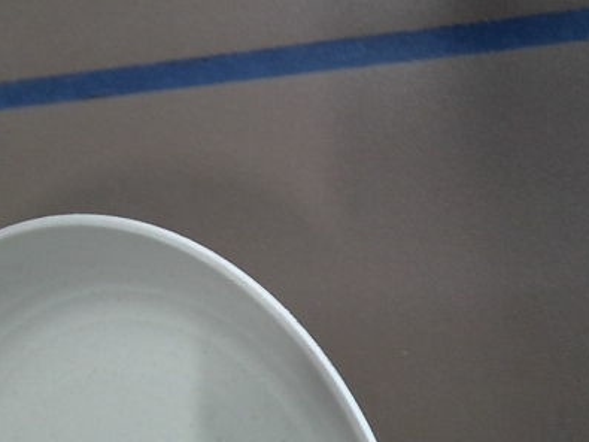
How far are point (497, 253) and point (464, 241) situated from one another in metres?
0.01

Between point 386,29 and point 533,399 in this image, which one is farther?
point 386,29

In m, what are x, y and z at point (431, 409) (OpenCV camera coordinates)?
(0.042, 0.059, 0.208)

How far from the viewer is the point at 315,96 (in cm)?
23.2

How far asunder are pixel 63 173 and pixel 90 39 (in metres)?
0.05

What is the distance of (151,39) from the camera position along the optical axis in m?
0.25

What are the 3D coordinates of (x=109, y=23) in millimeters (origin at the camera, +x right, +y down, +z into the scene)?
(-64, -69, 255)

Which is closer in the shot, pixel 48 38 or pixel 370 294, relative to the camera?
pixel 370 294

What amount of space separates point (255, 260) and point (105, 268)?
1.84 inches

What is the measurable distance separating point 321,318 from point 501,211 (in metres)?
0.07

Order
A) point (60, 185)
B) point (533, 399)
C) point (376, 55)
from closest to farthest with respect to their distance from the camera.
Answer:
1. point (533, 399)
2. point (376, 55)
3. point (60, 185)

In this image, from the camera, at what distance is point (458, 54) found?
0.22 m

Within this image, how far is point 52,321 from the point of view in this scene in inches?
8.61

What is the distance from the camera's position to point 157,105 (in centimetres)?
24.6

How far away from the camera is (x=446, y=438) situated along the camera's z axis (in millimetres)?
205

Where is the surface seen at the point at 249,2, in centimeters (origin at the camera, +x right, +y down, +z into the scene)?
(-1.5, -7.4, 24.2)

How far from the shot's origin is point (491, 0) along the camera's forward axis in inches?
8.70

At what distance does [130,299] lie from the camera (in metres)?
0.21

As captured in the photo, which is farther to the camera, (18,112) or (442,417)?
(18,112)

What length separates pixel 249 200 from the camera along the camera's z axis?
0.763ft

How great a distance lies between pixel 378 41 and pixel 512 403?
123mm

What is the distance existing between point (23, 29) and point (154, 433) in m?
0.15

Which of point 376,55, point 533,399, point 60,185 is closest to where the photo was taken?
point 533,399
